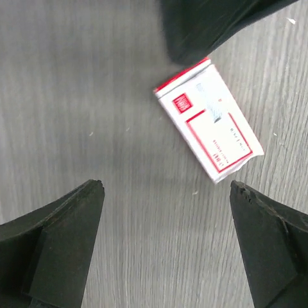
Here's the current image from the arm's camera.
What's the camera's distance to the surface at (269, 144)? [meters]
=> 0.169 meters
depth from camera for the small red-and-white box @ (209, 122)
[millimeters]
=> 156 millimeters
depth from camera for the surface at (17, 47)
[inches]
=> 6.4 inches
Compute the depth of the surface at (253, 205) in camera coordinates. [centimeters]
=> 10.6 centimeters
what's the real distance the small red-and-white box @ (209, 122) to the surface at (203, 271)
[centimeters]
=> 12.6 centimeters
